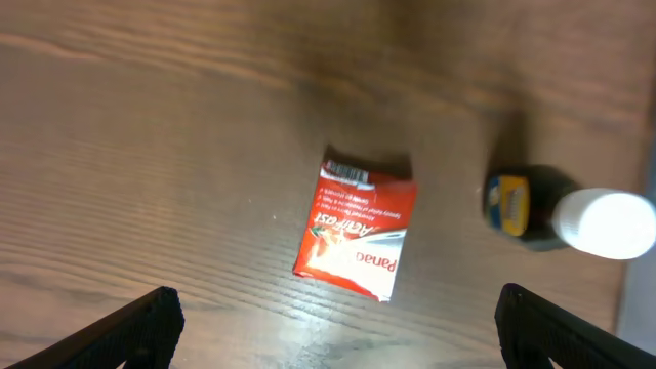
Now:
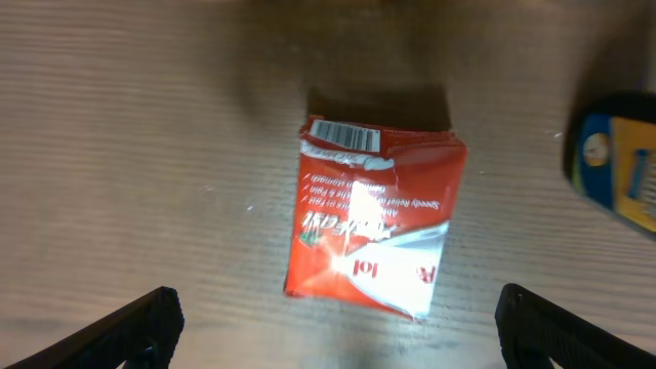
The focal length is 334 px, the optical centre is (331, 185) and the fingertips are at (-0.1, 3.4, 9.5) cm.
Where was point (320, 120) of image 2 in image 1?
[332, 161]
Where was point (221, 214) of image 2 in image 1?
[254, 220]
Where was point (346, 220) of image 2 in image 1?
[342, 220]
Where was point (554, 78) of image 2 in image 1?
[474, 155]
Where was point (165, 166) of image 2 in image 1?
[223, 182]
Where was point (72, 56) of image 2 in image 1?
[181, 106]
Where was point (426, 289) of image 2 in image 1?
[390, 276]
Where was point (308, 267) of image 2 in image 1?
[313, 251]
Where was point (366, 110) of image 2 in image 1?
[360, 161]
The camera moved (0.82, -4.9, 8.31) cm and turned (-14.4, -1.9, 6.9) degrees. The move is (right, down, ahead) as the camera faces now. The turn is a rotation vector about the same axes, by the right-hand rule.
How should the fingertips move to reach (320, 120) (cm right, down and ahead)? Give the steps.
Same point in image 1: (332, 161)
Lens distortion: small
With the camera's turn undone = (332, 161) rotated by (14.4, 1.9, -6.9) degrees = (335, 73)
Disparity in y = 73 - 120 = -47 px
Pixels from centre = 73 - 185 = -112 px
Depth = (focal length × move down - pixels from centre × move ahead) / disparity = (334 × (-4.9) - (-112) × 8.31) / (-47) = (-1636.6 - (-930.72)) / (-47) = -705.88 / (-47) = 15.0 cm
Right of the camera = (x - centre x) × depth / focal length = (320 - 331) × 15.0 / 334 = -0.5 cm
Down from the camera = (y - centre y) × depth / focal length = (120 - 185) × 15.0 / 334 = -2.9 cm
Offset = (right, down, depth) - fingertips = (-0.5, -2.9, 15.0) - (-0.1, 3.4, 9.5) = (-0.4, -6.3, 5.5) cm
Between the fingers? no
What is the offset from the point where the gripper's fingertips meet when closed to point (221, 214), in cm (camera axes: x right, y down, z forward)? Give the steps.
Same point in image 1: (254, 220)
Lens distortion: small
With the camera's turn undone = (254, 220) rotated by (14.4, 1.9, -6.9) degrees = (265, 144)
Disparity in y = 144 - 214 = -70 px
Pixels from centre = 144 - 185 = -41 px
Depth = (focal length × move down - pixels from centre × move ahead) / disparity = (334 × (-4.9) - (-41) × 8.31) / (-70) = (-1636.6 - (-340.71)) / (-70) = -1295.89 / (-70) = 18.5 cm
Right of the camera = (x - centre x) × depth / focal length = (221 - 331) × 18.5 / 334 = -6.1 cm
Down from the camera = (y - centre y) × depth / focal length = (214 - 185) × 18.5 / 334 = 1.6 cm
Offset = (right, down, depth) - fingertips = (-6.1, 1.6, 18.5) - (-0.1, 3.4, 9.5) = (-6.0, -1.8, 9.0) cm
Between the fingers? no
